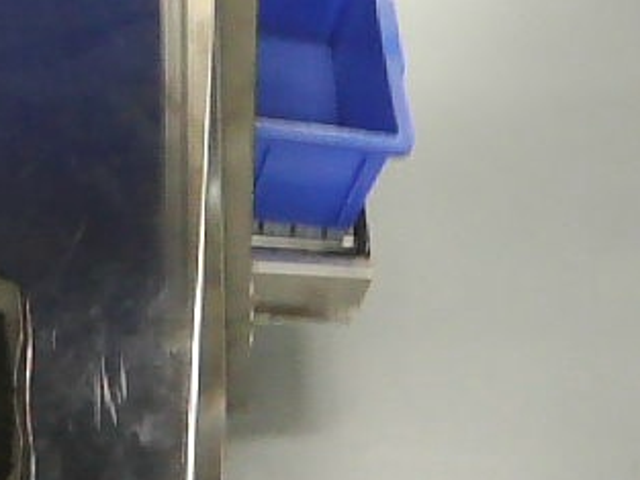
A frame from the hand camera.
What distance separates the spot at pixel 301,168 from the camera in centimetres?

Approx. 109.4 centimeters

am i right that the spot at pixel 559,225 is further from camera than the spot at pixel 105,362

Yes

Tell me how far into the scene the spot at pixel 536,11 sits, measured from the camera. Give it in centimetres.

Approx. 185.6 centimeters

